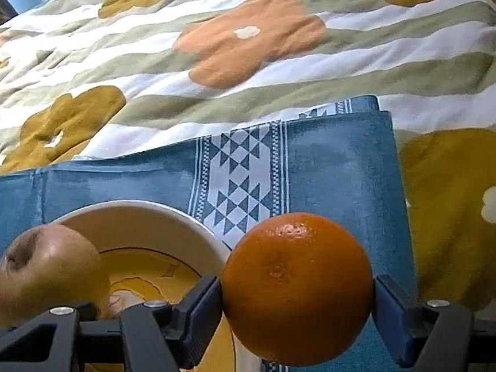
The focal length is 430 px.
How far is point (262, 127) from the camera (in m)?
0.318
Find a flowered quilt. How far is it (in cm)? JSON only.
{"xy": [279, 27], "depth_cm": 77.0}
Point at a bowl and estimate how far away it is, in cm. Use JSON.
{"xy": [154, 250], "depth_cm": 26.1}
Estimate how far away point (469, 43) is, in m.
0.602
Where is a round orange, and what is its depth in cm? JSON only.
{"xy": [295, 281], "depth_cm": 12.4}
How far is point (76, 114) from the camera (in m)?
0.726
